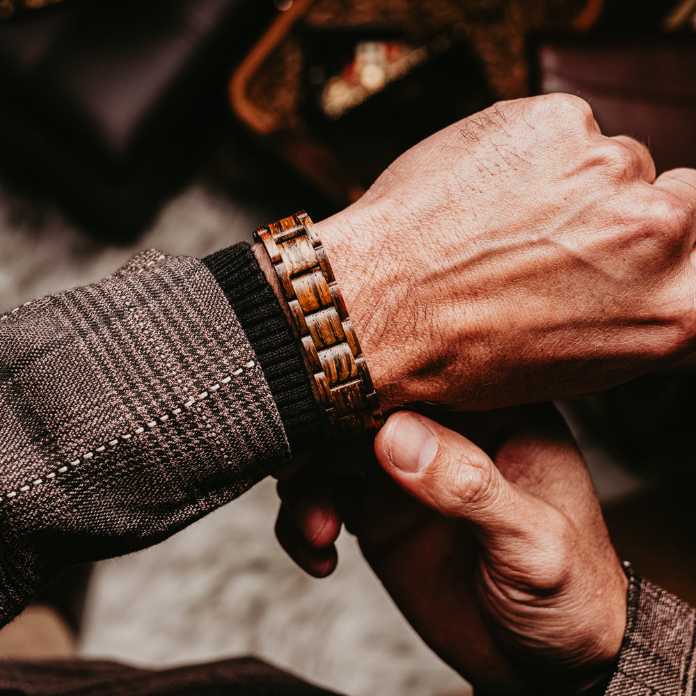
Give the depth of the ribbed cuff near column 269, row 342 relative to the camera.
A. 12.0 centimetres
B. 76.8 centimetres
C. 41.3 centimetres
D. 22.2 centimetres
D. 22.2 centimetres
